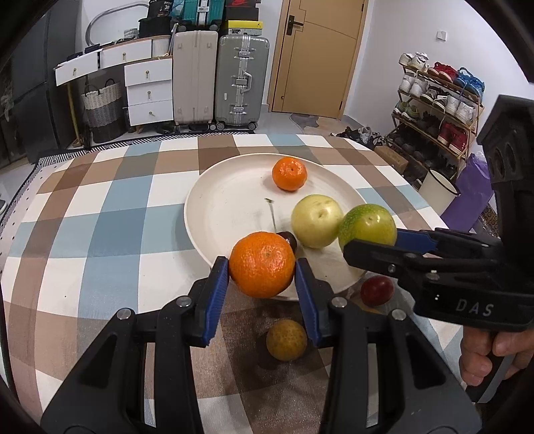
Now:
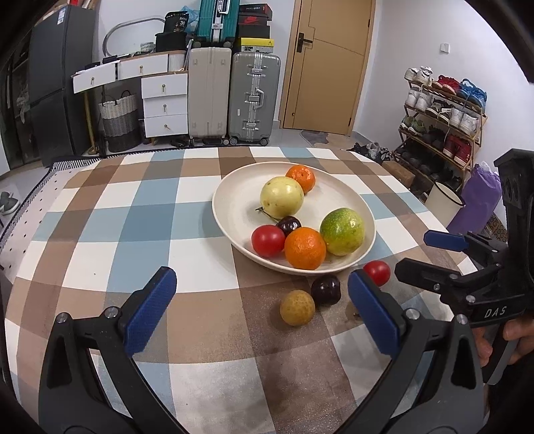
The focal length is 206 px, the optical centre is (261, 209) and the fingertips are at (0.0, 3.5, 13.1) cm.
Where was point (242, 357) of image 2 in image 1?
[224, 394]
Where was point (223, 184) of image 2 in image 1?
[199, 183]
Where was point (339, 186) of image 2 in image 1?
[333, 179]
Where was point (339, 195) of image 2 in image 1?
[333, 190]
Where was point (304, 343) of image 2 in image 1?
[294, 378]
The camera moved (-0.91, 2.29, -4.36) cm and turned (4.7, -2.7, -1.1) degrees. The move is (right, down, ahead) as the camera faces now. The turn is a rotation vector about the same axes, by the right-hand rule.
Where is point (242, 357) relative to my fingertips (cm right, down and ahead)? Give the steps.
Same point in image 1: (224, 394)
Lens distortion: too large to triangulate
Estimated depth ≈ 14.0 cm
Right of the camera ≈ -1.7 cm
Down from the camera ≈ 12.5 cm
From the fingertips = (right, down, depth) - fingertips = (-1.7, 12.5, 14.0) - (0.0, 3.5, 13.1) = (-1.7, 9.0, 0.9) cm
Would the fingertips close on that exact spot? no
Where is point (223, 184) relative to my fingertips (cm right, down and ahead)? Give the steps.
Same point in image 1: (199, 183)
Lens distortion: small
Without the rotation = (199, 183) rotated by (-4.7, 2.7, 1.1) degrees = (210, 199)
Parallax in y = 199 - 184 = 15 px
Pixels from centre = 199 - 209 = -10 px
Depth = (focal length × move down - pixels from centre × move ahead) / parallax = (206 × 2.29 - (-10) × (-4.36)) / 15 = (471.74 - 43.6) / 15 = 428.14 / 15 = 28.5 cm
Right of the camera = (x - centre x) × depth / focal length = (223 - 261) × 28.5 / 206 = -5.3 cm
Down from the camera = (y - centre y) × depth / focal length = (184 - 209) × 28.5 / 206 = -3.5 cm
From the fingertips = (right, down, depth) - fingertips = (-5.3, -3.5, 28.5) - (0.0, 3.5, 13.1) = (-5.3, -7.0, 15.4) cm
Would the fingertips close on that exact spot? no
